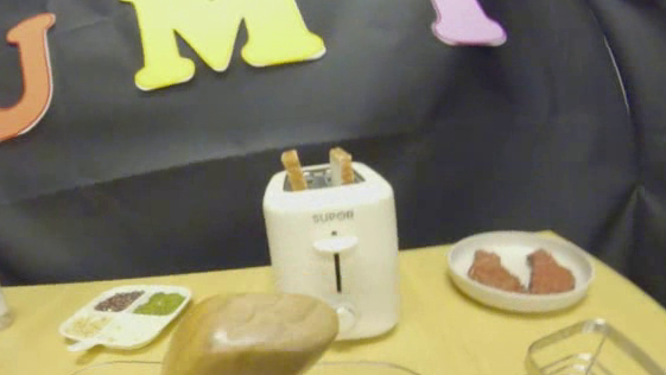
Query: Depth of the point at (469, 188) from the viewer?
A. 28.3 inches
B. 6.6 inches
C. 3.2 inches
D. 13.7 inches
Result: A
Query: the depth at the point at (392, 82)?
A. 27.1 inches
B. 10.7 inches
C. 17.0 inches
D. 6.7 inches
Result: A
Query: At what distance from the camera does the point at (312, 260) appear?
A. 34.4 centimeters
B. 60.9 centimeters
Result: A
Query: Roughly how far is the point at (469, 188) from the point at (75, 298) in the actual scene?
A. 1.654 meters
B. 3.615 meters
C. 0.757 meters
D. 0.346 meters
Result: C
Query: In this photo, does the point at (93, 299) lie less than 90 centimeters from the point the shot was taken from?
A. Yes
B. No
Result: A
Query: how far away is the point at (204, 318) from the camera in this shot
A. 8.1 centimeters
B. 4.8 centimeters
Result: A
